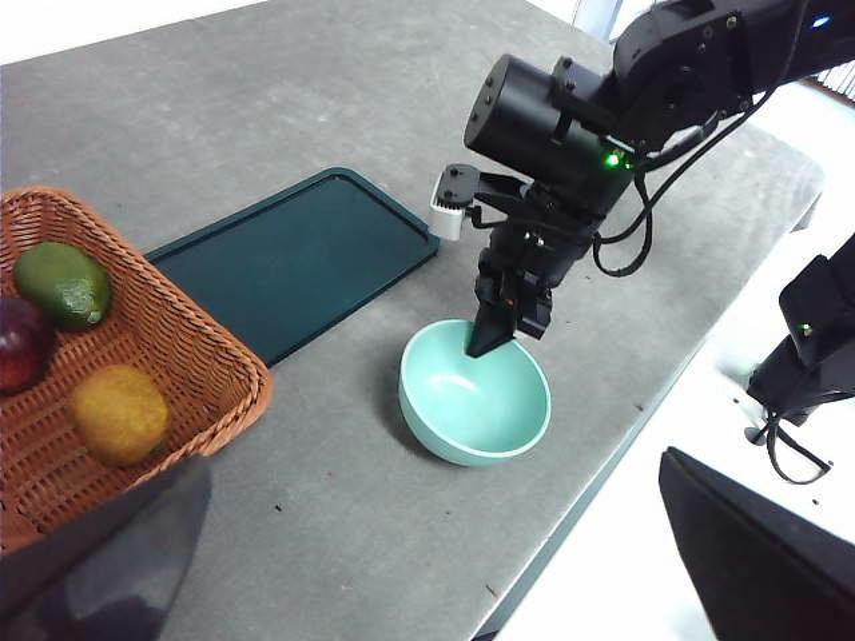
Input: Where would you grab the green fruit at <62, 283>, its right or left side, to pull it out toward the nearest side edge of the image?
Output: left
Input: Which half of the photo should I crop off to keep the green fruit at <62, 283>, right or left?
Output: right
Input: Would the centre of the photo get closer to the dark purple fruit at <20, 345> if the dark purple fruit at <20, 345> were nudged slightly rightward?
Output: yes
